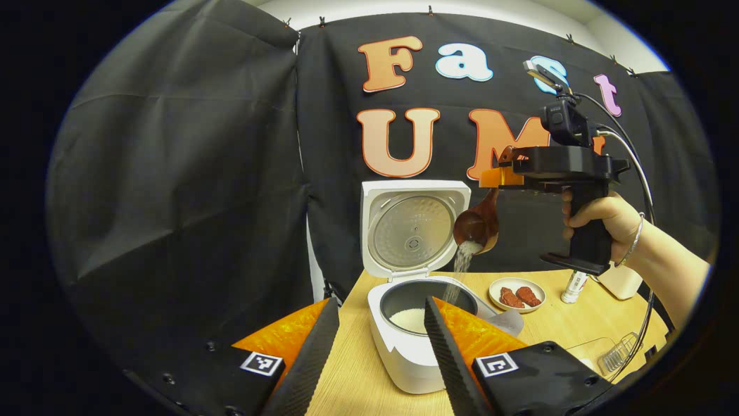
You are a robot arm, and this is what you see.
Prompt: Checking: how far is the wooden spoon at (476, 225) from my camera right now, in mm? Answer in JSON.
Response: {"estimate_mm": 319}

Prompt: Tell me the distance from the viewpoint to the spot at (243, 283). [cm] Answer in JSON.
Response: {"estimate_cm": 62.3}

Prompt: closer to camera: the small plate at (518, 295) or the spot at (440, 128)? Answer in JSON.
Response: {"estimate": "small plate at (518, 295)"}

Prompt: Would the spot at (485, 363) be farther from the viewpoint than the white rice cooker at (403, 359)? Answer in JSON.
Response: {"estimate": false}

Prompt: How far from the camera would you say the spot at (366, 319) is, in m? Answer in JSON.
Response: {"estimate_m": 0.533}

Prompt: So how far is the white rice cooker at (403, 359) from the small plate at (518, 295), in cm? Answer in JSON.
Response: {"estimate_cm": 53.8}

